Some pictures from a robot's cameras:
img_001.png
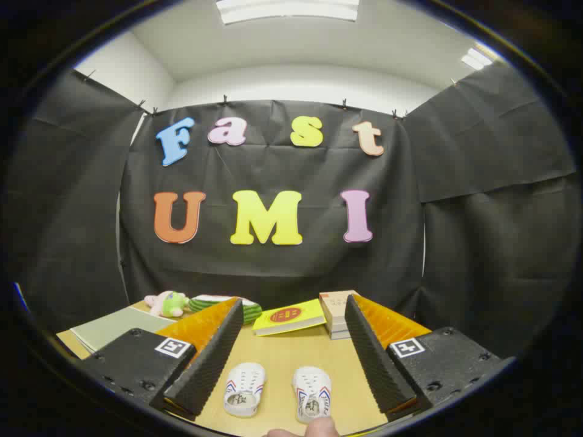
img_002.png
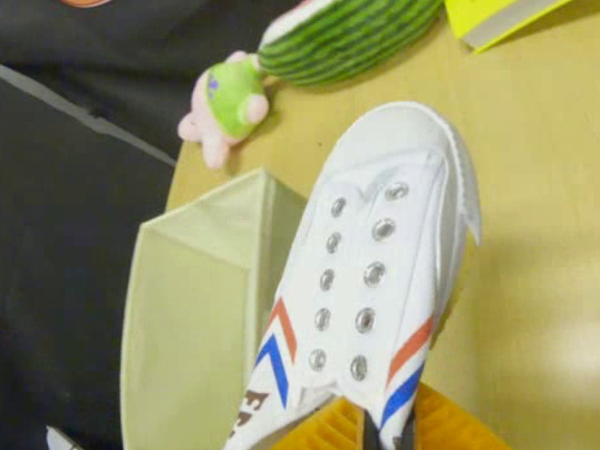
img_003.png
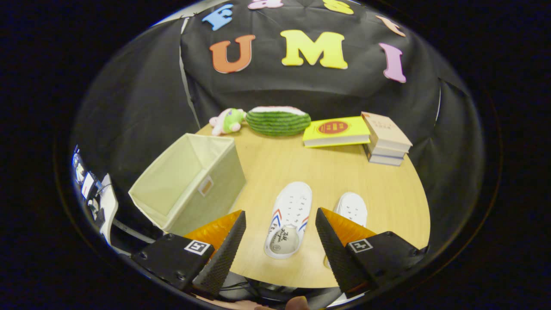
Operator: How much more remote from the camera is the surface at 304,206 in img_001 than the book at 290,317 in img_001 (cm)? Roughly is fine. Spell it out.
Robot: thirty-three centimetres
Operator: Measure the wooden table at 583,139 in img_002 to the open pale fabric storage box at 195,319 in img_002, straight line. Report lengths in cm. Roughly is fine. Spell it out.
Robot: forty-five centimetres
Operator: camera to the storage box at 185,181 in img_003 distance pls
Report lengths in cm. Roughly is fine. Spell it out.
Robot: thirty-eight centimetres
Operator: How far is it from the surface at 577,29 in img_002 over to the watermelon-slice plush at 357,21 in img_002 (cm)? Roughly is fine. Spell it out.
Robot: twenty-eight centimetres
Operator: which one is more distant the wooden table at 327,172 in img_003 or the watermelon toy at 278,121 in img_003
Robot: the watermelon toy
